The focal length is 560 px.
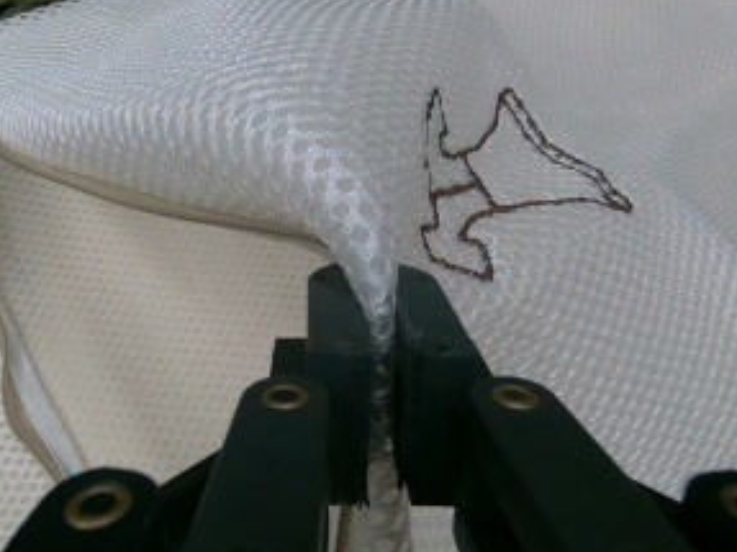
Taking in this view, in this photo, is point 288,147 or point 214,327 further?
point 214,327

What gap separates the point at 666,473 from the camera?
196 millimetres

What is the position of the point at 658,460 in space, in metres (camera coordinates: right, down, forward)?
(0.097, 0.062, 0.196)

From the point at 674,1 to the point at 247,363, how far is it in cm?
29.1

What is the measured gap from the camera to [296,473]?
0.198 feet

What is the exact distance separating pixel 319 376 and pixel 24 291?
0.534 feet

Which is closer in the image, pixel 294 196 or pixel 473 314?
pixel 294 196

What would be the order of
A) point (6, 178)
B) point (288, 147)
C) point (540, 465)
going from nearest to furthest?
point (540, 465)
point (288, 147)
point (6, 178)

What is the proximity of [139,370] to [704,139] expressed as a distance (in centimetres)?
27.7

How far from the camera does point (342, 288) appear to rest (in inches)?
4.19

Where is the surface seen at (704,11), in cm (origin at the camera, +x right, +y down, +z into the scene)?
(17.5, -13.8, 30.7)

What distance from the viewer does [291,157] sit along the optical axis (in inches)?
4.30

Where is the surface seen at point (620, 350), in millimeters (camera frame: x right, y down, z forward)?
(88, 26, 205)

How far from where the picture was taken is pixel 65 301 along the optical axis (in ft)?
0.64

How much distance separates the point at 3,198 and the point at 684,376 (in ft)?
0.84

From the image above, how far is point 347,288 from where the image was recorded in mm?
106

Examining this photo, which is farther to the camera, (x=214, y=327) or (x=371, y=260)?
(x=214, y=327)

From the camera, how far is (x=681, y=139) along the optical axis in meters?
0.28

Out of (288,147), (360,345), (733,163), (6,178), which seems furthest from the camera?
(733,163)

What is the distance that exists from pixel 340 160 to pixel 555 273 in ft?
0.41

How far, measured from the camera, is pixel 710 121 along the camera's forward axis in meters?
0.29

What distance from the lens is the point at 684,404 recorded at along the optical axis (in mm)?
206
